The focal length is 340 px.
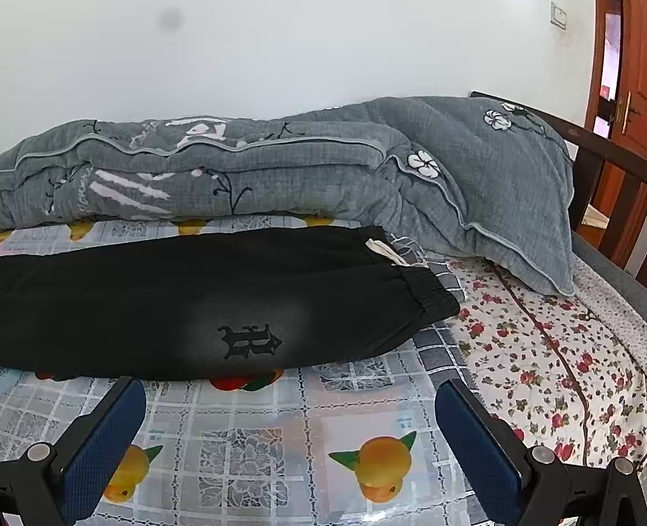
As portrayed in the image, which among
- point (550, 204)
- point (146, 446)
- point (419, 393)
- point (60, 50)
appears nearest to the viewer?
point (146, 446)

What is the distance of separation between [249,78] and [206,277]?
55.8 centimetres

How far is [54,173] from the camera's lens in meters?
0.564

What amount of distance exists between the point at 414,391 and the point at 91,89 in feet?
3.312

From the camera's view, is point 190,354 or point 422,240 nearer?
point 190,354

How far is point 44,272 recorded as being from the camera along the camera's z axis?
0.455 metres

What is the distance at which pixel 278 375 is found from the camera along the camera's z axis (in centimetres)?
35.5

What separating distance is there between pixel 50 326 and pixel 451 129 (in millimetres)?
787

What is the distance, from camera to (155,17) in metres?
0.622

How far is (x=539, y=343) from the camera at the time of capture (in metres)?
0.416

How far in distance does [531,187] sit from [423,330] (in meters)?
0.352

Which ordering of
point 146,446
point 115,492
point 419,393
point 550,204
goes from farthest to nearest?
point 550,204 > point 419,393 > point 146,446 > point 115,492

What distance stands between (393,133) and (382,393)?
1.740 ft

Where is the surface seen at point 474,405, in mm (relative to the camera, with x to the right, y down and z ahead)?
(46, 42, 89)

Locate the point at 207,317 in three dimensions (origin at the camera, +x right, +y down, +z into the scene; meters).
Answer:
(-0.139, 0.065, 0.390)

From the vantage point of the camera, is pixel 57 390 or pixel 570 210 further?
pixel 570 210

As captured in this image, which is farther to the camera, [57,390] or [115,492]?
[57,390]

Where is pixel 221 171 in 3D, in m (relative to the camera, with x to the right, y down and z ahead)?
(-0.179, -0.167, 0.578)

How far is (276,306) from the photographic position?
0.414 meters

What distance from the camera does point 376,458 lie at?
27.5 centimetres

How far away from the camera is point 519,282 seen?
55.9 centimetres

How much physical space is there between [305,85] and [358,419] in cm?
77.3

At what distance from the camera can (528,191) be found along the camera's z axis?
53.0cm
